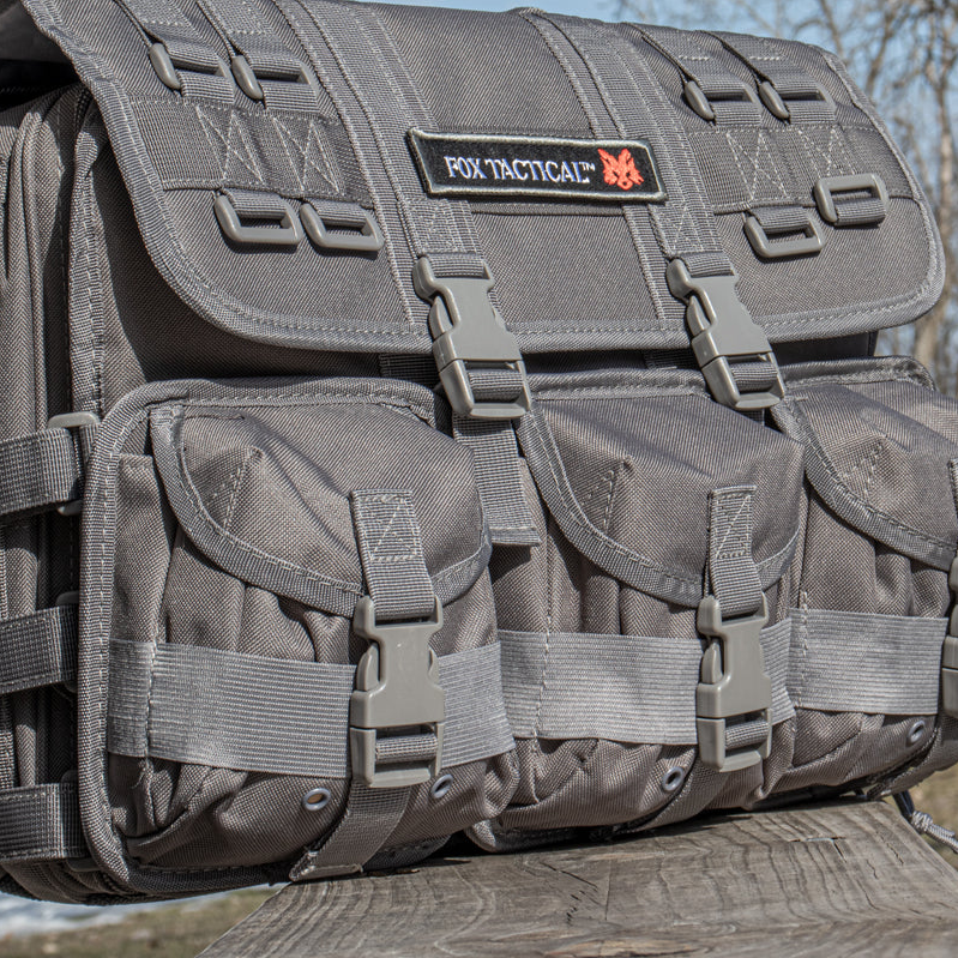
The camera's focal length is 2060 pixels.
- checking depth order, the pocket flap at column 306, row 490 or the bag flap at column 465, row 160 nearer the camera?
- the pocket flap
- Quick one: depth of the front pouch at column 284, row 636?
- 0.671 metres
- What distance is the webbing strap at column 276, row 709 from the camera at?
- 0.666 metres
- I want to know how far the gray plastic buckle at column 395, row 694 is from the webbing strap at column 276, row 709.
- 0.040 metres
- Please tell me the depth of the gray plastic buckle at column 395, row 694 as seen from the camera.
- 0.676 metres
- Distance of pixel column 130, row 417 from the lens?
- 0.689 metres
- How far does the camera sit from pixel column 628, row 697?
- 0.742 metres
- What distance is pixel column 606, row 108 from the camera at?
- 0.836 metres
